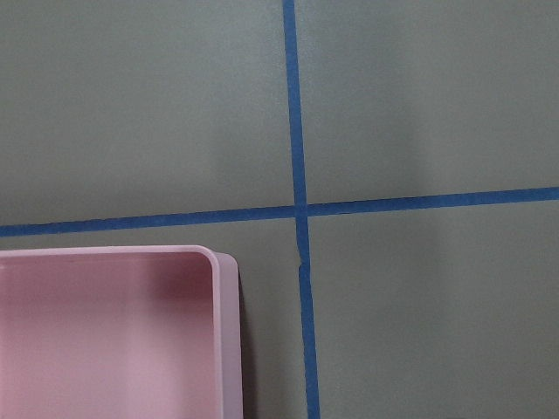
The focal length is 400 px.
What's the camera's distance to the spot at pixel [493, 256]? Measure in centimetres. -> 32.2 cm
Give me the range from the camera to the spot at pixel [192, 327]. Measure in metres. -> 0.338 m
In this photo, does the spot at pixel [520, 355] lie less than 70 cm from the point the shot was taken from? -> yep
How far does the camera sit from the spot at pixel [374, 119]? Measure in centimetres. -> 33.7 cm
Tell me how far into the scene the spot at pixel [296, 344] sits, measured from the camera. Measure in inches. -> 13.0 in
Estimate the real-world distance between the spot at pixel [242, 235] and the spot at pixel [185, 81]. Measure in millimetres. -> 144 mm
